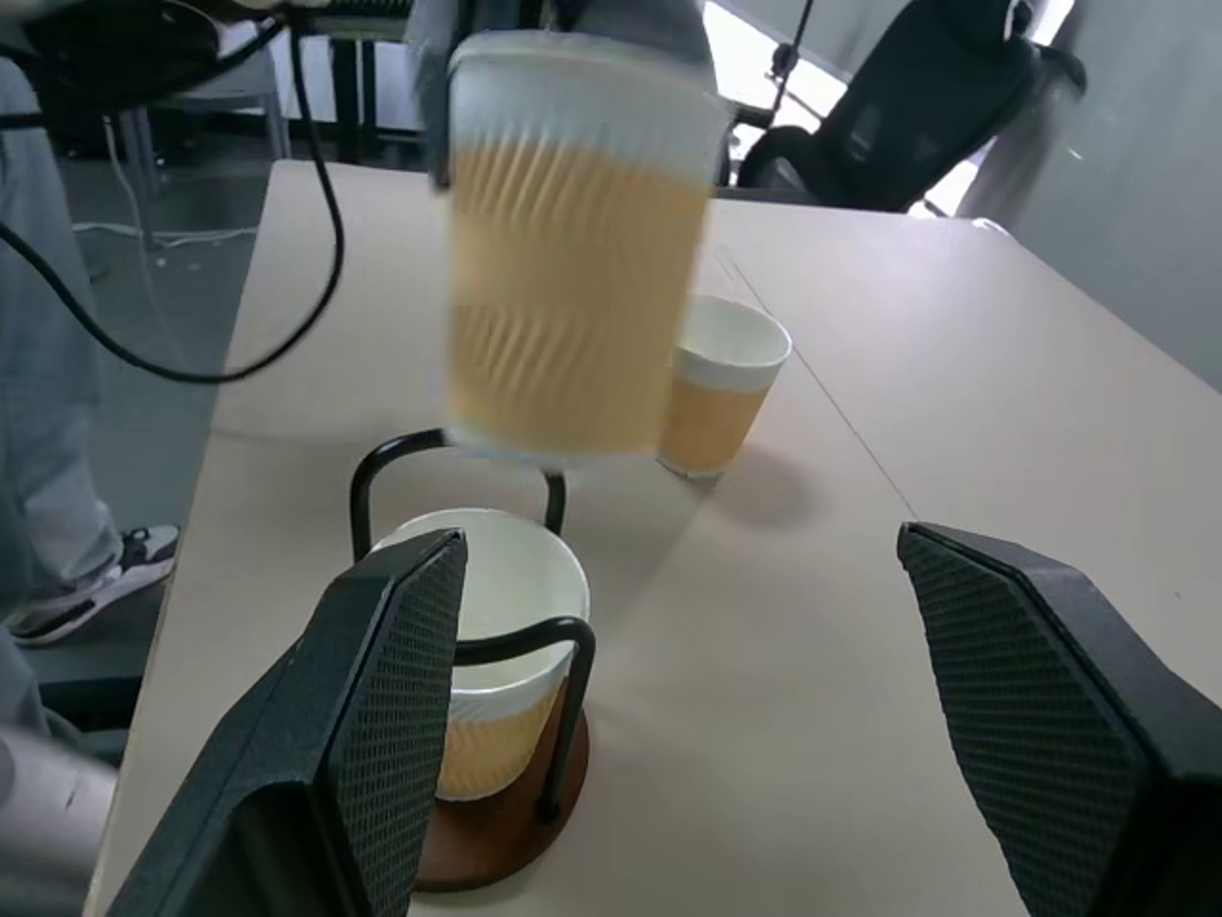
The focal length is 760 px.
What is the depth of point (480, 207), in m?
0.165
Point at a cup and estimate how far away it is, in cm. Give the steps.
Position in the image: (732, 339)
Opposite edges: (695, 476), (747, 306)
Size in pixels = √((747 − 695)² + (476 − 306)²) = 178 px
True size ≈ 10.1 cm
Distance = focal length × true size ÷ size in pixels = 760 × 10.1 ÷ 178 = 43.1 cm
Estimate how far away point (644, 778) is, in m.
0.291
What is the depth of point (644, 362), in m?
0.180
